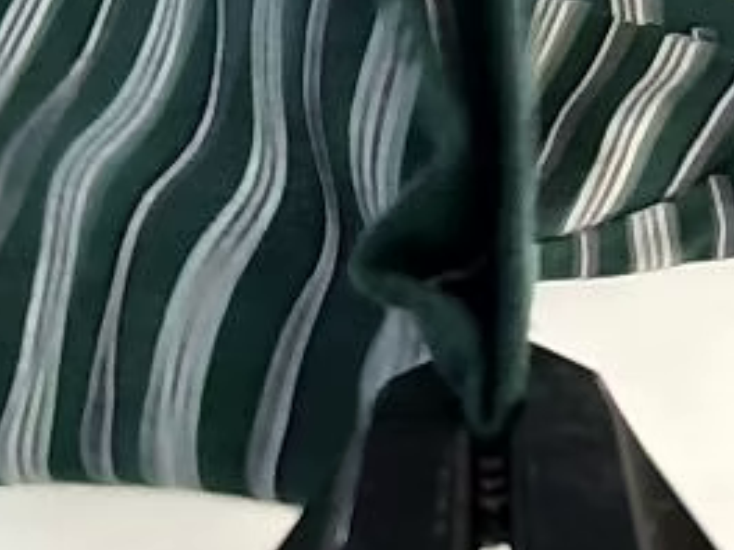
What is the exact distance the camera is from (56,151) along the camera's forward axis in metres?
0.211

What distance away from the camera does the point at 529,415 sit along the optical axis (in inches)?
2.93

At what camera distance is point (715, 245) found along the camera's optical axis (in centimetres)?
20.0

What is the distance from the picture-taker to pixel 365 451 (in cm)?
7.4

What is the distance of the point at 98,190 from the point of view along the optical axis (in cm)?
20.6

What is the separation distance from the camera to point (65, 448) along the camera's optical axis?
0.641ft

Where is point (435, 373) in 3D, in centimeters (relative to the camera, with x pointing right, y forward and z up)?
(0.7, 8.3, -1.0)

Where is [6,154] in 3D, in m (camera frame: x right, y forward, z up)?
(-0.081, 0.213, 0.028)

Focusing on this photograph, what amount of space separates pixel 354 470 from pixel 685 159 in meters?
0.157

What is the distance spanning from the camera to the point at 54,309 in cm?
20.1

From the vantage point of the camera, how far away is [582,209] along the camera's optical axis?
0.195m

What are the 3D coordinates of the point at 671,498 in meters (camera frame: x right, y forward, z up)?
(0.025, 0.066, -0.018)

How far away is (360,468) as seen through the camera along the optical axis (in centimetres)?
7.3
